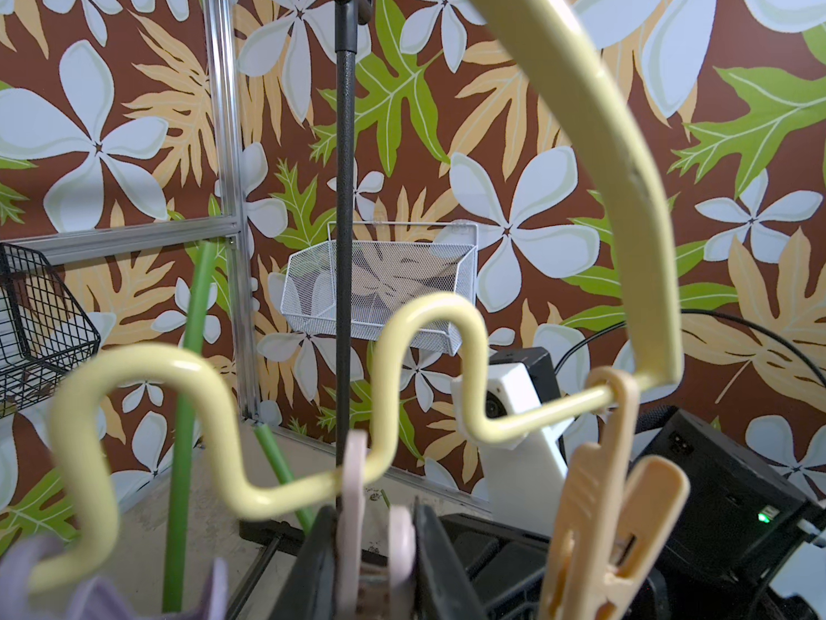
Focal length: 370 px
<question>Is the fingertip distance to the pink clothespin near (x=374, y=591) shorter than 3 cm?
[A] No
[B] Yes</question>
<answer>[B] Yes</answer>
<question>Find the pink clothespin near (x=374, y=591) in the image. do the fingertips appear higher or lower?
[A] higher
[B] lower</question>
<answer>[A] higher</answer>
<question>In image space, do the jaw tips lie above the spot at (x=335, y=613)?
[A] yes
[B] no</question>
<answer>[A] yes</answer>
